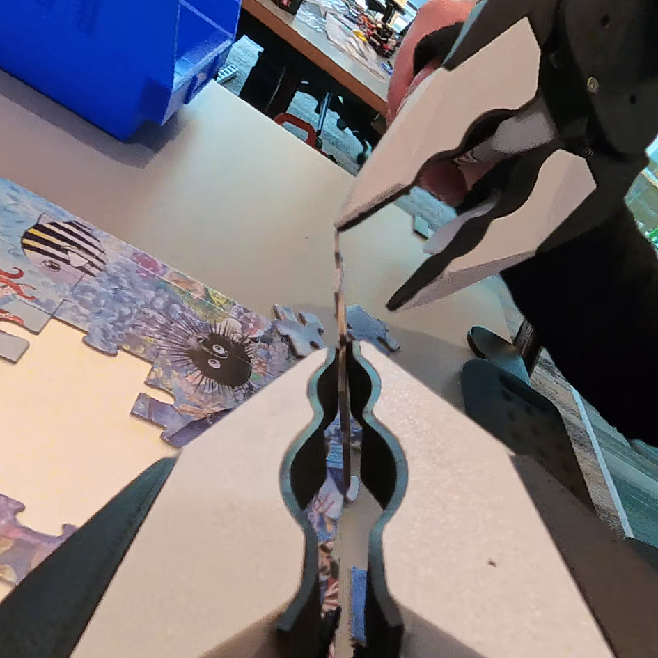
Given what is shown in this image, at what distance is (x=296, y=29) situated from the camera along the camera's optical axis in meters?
1.508

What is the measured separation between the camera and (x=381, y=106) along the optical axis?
157.0 centimetres

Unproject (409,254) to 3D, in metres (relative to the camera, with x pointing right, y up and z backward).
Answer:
(0.082, 0.066, -0.571)

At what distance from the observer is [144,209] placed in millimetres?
366

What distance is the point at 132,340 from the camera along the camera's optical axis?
27.4 centimetres

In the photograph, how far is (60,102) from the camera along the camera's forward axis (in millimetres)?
397

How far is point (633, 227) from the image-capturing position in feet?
1.228

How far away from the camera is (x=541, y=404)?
44.0cm

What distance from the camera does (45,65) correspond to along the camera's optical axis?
384mm

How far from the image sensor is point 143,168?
401 mm
